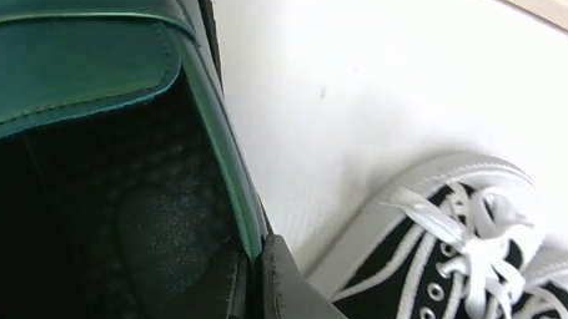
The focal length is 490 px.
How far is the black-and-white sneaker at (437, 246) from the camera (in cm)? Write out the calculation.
True span ≈ 9.3 cm
Edge pixels: (376, 197), (512, 306)
Span in pixels = √((512 - 376)² + (306 - 197)²) = 174 px
Distance from the camera = focal length · true span / span in pixels = 490 · 9.3 / 174 = 26.2 cm
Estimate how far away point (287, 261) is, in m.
0.121
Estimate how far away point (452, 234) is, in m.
0.259
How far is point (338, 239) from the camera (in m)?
0.307
